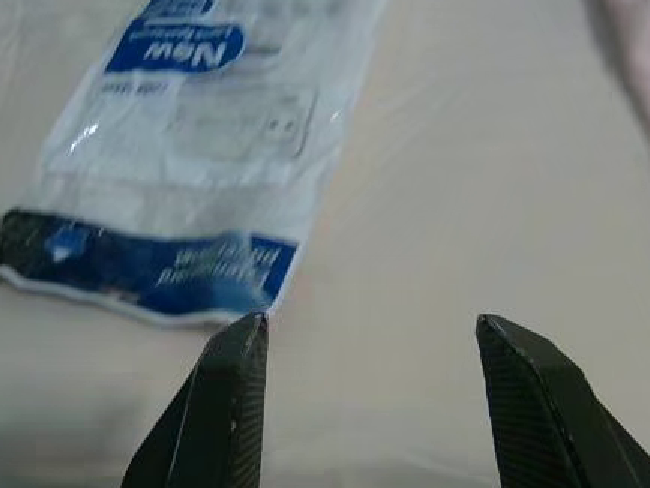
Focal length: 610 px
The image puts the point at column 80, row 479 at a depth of 29.2 cm.
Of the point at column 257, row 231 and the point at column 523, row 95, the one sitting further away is the point at column 523, row 95.
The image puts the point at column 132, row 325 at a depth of 30.2 cm.
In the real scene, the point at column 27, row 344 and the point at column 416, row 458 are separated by 19.7 cm, point to point.
